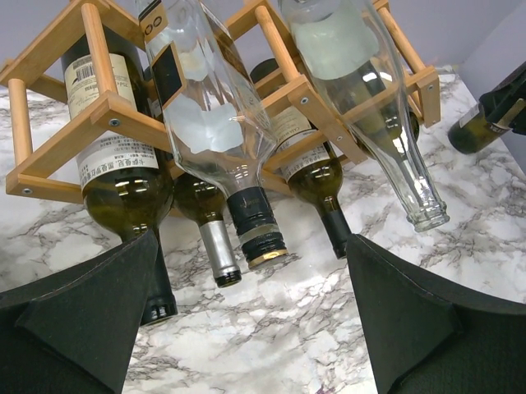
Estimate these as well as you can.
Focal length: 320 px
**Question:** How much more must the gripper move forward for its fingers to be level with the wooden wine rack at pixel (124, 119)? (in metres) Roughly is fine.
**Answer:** 0.10 m

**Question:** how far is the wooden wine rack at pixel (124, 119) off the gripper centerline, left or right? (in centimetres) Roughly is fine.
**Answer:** Left by 9 cm

